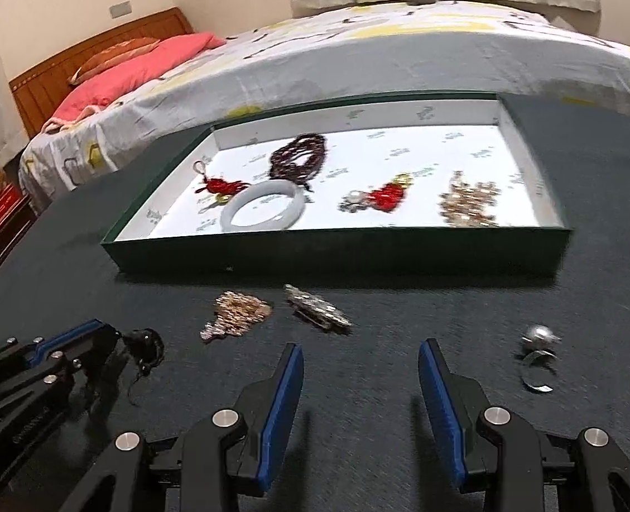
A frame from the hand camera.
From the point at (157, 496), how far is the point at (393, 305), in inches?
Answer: 5.6 inches
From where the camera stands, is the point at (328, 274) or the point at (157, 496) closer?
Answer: The point at (157, 496)
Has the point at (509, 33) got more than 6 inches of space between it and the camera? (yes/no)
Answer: Yes
